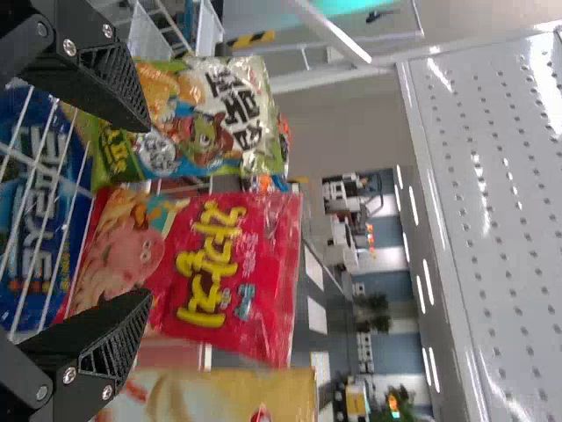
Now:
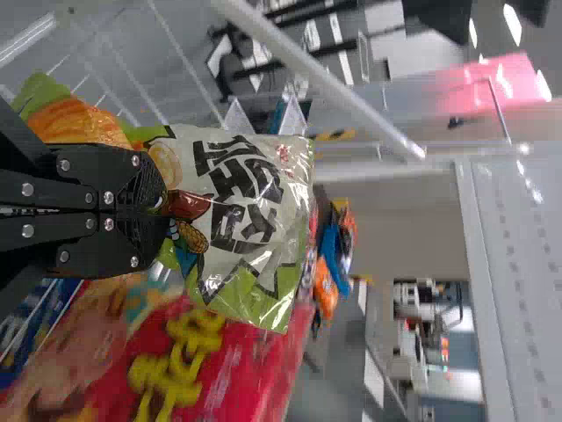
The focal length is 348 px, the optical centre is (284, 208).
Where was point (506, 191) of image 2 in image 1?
[436, 84]
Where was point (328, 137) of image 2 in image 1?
[250, 41]
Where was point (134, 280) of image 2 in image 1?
[145, 199]
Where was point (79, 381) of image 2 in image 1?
[135, 280]
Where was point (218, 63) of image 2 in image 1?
out of view
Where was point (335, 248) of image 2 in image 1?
hidden
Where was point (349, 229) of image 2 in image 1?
[285, 136]
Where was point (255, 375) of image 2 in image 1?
[272, 249]
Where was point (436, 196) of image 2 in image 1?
[360, 94]
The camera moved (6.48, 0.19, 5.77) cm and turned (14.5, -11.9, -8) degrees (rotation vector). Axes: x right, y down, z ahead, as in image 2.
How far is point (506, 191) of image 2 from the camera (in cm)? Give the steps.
In image 1: (436, 84)
Lens distortion: small
With the camera's turn undone = (436, 84) rotated by (-14.5, 11.9, 8) degrees = (533, 196)
Parallax in x = 533 − 506 = 27 px
Pixels from centre = 533 − 284 = 249 px
Depth = (focal length × move right − pixels from centre × move ahead) ÷ parallax = (348 × 6.48 − 249 × 5.77) ÷ 27 = (2255.04 − 1436.73) ÷ 27 = 818.31 ÷ 27 = 30.3 cm
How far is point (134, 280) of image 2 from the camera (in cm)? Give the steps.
In image 1: (145, 199)
Lens distortion: small
With the camera's turn undone = (145, 199) rotated by (-14.5, 11.9, 8) degrees = (218, 273)
Parallax in x = 218 − 134 = 84 px
Pixels from centre = 218 − 284 = -66 px
Depth = (focal length × move right − pixels from centre × move ahead) ÷ parallax = (348 × 6.48 − (-66) × 5.77) ÷ 84 = (2255.04 − (-380.82)) ÷ 84 = 2635.86 ÷ 84 = 31.4 cm
